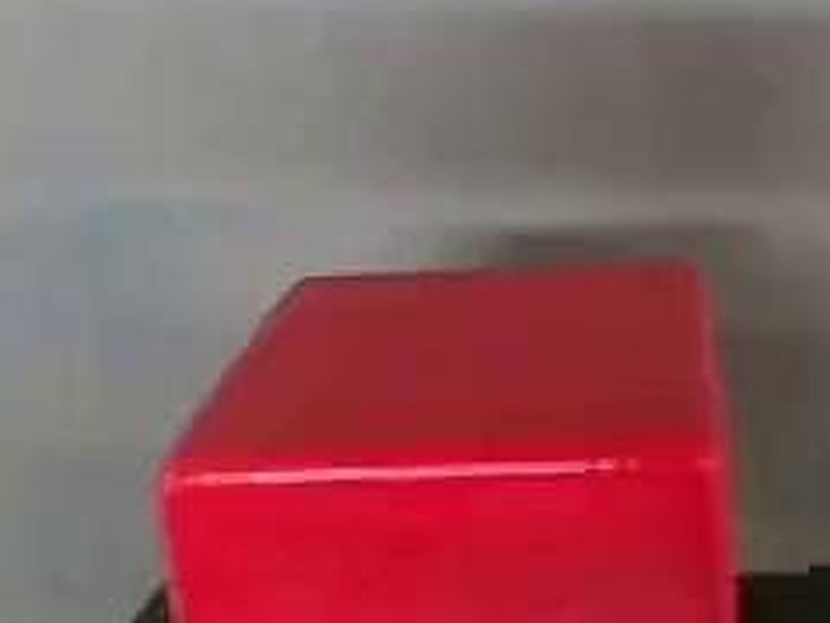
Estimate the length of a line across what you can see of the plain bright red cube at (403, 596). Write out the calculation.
Physical size ≈ 4.6 cm
Opposite edges: (173, 605), (733, 584)
Size in pixels = √((733 − 173)² + (605 − 584)²) = 560 px
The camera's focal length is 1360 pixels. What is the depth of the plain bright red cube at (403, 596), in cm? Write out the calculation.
Distance = focal length × physical size ÷ size in pixels = 1360 × 4.6 ÷ 560 = 11.2 cm
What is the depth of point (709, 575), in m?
0.111
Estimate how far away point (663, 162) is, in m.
0.220
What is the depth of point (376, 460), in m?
0.111
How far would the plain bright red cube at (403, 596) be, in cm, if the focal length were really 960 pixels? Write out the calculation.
Distance = focal length × physical size ÷ size in pixels = 960 × 4.6 ÷ 560 = 7.9 cm
